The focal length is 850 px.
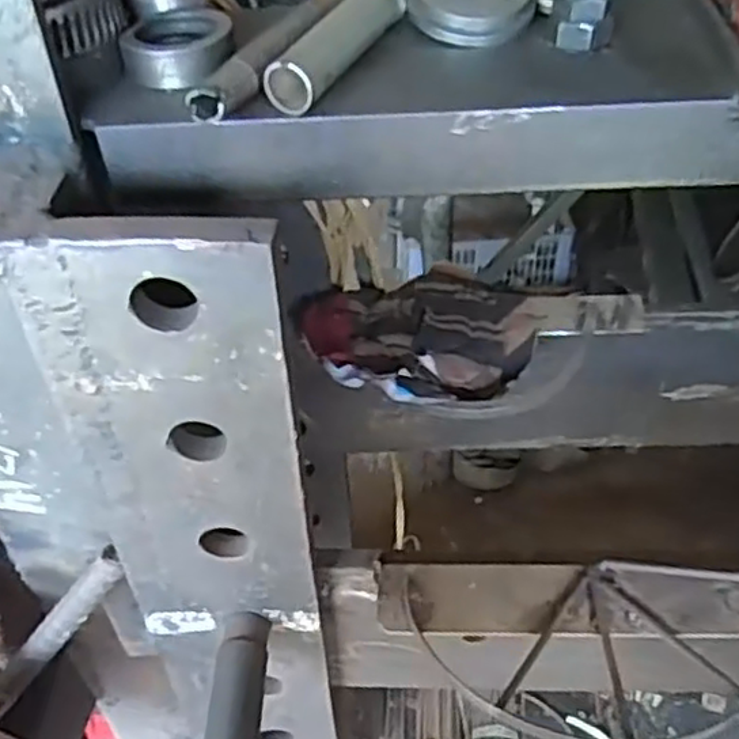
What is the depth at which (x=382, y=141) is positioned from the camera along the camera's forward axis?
42.4cm

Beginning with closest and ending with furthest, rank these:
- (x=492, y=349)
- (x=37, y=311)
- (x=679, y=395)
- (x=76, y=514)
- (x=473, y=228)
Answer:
(x=37, y=311) < (x=76, y=514) < (x=492, y=349) < (x=679, y=395) < (x=473, y=228)

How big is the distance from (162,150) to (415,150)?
12.7cm

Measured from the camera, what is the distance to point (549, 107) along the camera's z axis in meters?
0.411

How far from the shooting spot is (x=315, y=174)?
0.434 meters

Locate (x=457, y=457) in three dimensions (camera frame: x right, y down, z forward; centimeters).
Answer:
(17.7, 17.8, 173.1)

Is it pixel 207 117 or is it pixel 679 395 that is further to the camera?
pixel 679 395

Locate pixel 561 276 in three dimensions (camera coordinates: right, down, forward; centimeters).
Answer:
(45.4, -22.2, 203.3)

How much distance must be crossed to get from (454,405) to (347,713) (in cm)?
57.2

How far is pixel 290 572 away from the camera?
53.4 cm

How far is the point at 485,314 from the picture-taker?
0.721 meters

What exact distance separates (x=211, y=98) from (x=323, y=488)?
1.976ft

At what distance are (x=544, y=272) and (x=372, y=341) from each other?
141.4cm

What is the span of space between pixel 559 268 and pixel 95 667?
151.3cm

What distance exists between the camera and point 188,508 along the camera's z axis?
494 mm

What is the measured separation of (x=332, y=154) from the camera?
1.402ft

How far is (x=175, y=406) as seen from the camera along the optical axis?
1.431ft

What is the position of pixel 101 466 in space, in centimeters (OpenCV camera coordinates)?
(-15.0, 5.4, 46.7)

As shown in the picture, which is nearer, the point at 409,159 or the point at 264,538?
the point at 409,159

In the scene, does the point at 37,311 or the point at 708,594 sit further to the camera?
the point at 708,594

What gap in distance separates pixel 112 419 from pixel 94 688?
0.483 m

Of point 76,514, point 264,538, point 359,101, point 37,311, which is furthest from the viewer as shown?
point 76,514

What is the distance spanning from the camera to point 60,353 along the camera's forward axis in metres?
0.410
